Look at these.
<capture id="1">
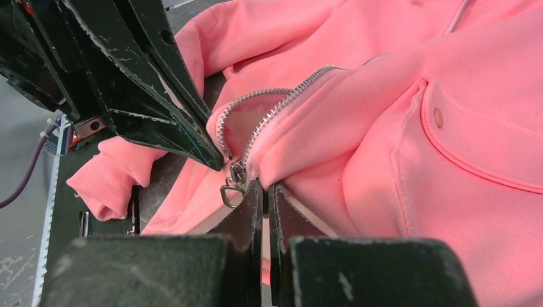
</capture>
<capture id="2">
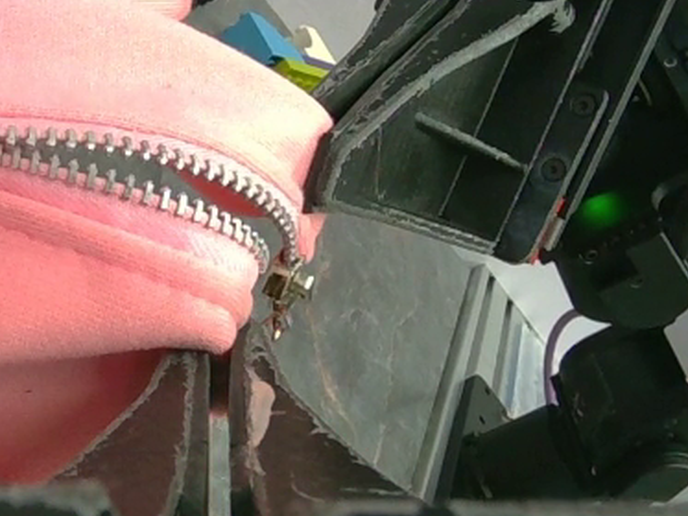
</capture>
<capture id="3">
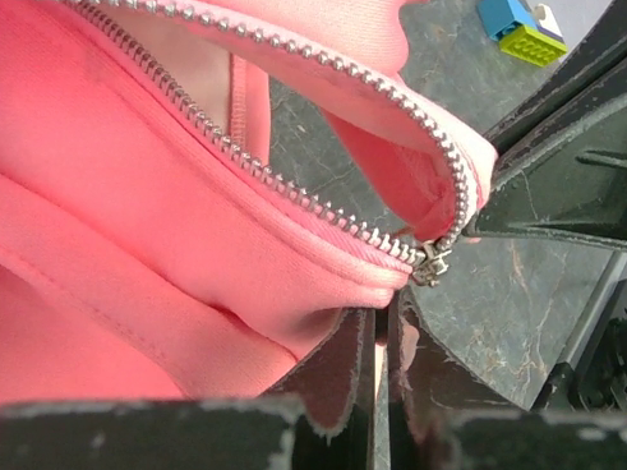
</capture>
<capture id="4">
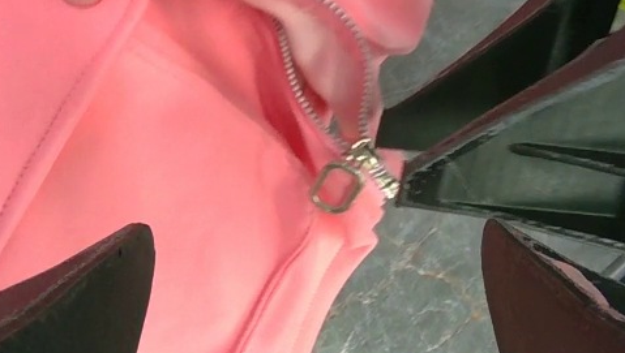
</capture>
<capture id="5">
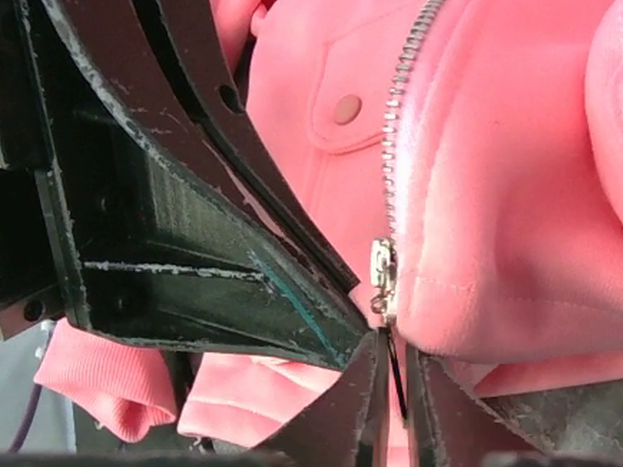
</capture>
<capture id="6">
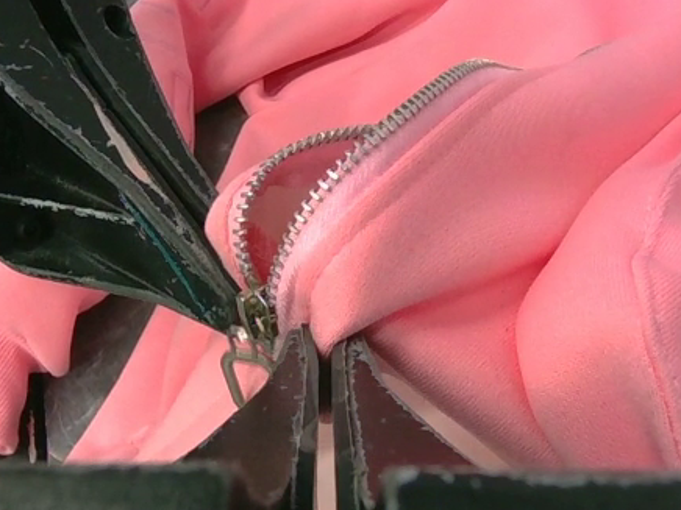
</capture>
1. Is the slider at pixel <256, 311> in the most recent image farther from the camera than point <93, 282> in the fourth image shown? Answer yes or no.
Yes.
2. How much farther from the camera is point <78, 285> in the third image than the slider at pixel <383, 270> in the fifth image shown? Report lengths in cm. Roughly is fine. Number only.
3
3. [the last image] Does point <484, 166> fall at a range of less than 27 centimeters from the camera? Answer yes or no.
Yes.
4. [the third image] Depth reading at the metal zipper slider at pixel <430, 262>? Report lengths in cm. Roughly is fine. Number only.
13
